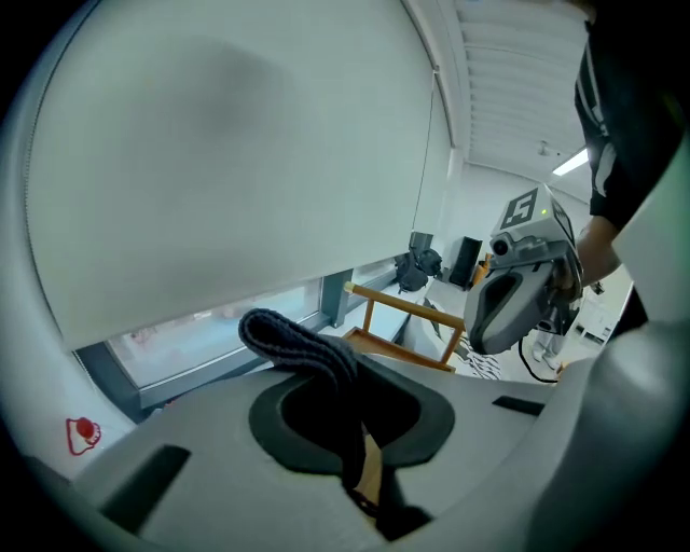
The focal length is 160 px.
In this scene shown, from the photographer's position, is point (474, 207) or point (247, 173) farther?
point (474, 207)

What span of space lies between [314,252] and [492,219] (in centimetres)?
376.5

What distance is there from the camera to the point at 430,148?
3.829 feet

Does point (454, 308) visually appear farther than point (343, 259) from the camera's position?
Yes

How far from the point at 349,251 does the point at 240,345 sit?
1.977 feet

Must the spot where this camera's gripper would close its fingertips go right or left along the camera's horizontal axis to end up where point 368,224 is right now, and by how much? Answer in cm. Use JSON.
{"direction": "right", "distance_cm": 9.7}

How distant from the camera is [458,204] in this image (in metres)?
2.791

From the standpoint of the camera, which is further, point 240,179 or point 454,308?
point 454,308

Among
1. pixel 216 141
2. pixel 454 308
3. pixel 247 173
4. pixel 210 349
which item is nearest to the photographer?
pixel 216 141

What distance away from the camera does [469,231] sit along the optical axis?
2.793 metres

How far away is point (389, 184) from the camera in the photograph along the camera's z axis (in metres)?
0.770

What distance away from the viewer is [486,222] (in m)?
2.578

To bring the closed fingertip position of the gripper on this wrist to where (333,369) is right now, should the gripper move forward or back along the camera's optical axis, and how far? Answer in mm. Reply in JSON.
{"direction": "back", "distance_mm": 30}

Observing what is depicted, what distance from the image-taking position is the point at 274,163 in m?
0.314

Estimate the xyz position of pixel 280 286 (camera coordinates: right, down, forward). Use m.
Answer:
(-0.178, 0.037, 0.434)

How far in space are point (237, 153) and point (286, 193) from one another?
0.145m

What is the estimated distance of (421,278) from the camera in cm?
149.4

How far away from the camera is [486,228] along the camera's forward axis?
2.595m

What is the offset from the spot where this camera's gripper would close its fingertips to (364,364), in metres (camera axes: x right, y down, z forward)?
(0.004, -0.001, -0.024)

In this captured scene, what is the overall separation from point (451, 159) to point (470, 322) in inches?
134.42

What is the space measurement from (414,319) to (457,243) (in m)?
2.799

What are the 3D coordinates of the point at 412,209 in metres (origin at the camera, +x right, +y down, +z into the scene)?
(0.526, -0.492, 1.169)

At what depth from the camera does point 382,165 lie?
662 mm

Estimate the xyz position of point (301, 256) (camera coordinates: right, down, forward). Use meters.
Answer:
(-0.127, -0.049, 0.467)

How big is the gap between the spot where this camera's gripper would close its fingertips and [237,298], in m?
0.347

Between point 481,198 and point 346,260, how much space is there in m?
3.610

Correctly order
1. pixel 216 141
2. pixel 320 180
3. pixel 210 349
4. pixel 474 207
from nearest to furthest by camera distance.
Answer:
pixel 216 141, pixel 320 180, pixel 210 349, pixel 474 207
